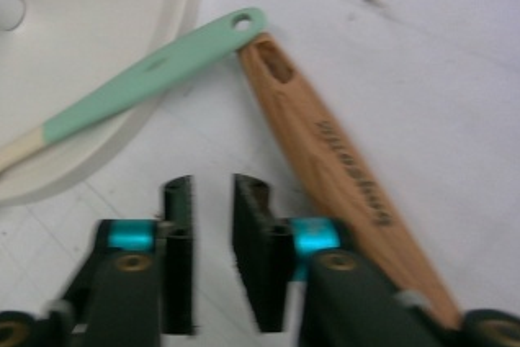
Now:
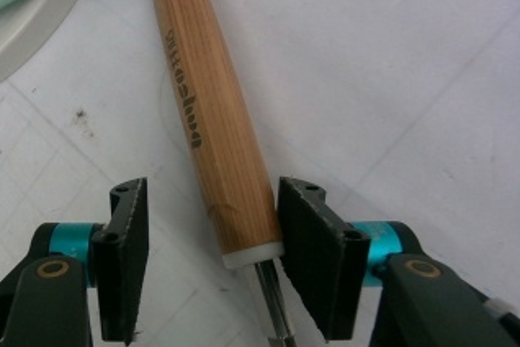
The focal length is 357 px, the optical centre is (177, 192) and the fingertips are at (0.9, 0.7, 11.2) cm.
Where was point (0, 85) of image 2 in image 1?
[77, 186]
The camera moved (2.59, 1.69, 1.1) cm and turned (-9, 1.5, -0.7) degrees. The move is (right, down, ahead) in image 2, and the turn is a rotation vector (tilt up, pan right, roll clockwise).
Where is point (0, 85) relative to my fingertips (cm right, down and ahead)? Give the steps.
In image 1: (77, 186)
Lens distortion: small
Without the rotation = (77, 186) rotated by (9, -1.5, 0.7) degrees = (66, 128)
Shift in x = 66 − 0 = 66 px
Pixels from centre = 66 − 177 = -111 px
Depth = (focal length × move right − pixels from centre × move ahead) ÷ shift = (357 × 2.59 − (-111) × 1.1) ÷ 66 = (924.63 − (-122.1)) ÷ 66 = 1046.73 ÷ 66 = 15.9 cm
Right of the camera = (x − centre x) × depth ÷ focal length = (0 − 177) × 15.9 ÷ 357 = -7.9 cm
Down from the camera = (y − centre y) × depth ÷ focal length = (85 − 192) × 15.9 ÷ 357 = -4.8 cm
Offset = (right, down, depth) − fingertips = (-7.9, -4.8, 15.9) − (0.9, 0.7, 11.2) = (-8.8, -5.5, 4.7) cm
Between the fingers? no
